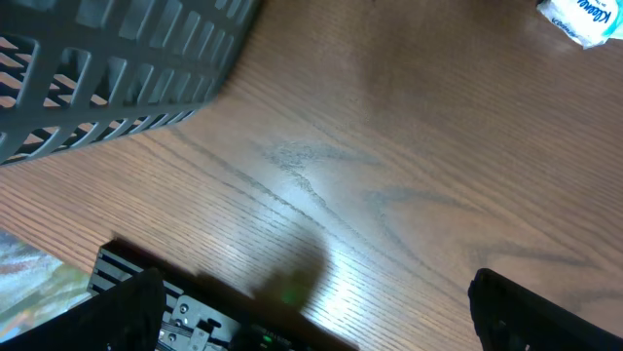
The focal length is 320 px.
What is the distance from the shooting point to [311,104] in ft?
0.985

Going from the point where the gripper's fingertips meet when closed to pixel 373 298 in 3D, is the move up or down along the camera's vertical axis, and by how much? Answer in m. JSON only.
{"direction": "down", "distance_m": 0.093}

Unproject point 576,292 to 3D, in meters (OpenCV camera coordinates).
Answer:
(0.248, 0.110, 0.295)

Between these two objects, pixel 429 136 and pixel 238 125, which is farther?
pixel 238 125

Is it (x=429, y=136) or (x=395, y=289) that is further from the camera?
(x=395, y=289)

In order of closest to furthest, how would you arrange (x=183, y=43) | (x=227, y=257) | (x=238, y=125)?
(x=183, y=43)
(x=238, y=125)
(x=227, y=257)

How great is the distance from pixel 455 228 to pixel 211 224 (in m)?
0.247

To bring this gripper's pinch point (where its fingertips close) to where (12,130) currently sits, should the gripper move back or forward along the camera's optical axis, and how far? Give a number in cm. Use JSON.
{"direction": "forward", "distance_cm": 2.7}

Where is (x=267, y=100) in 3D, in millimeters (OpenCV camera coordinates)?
(-45, -73, 306)

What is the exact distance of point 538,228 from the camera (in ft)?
0.951

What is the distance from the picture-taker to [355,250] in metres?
0.320

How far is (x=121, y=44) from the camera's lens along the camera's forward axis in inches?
5.89

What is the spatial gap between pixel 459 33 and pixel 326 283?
0.267 m

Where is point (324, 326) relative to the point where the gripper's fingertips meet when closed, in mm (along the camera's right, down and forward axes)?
(12, 128, 245)

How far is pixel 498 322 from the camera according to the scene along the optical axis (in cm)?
7.6

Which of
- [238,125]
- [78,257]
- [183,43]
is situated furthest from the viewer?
[78,257]

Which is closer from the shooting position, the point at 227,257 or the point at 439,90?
the point at 439,90

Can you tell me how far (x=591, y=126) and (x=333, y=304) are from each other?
0.950 feet

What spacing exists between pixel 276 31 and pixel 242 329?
0.297 m

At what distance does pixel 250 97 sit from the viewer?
1.009ft

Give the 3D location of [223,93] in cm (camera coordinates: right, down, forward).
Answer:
(-8.9, -8.2, 31.1)

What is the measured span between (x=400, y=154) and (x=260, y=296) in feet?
0.697

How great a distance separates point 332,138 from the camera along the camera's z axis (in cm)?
30.3

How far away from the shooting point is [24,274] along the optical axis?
38.7cm

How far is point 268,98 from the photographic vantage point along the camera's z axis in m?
0.305

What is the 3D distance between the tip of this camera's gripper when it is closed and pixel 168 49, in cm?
16.7

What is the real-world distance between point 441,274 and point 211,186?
24.9 cm
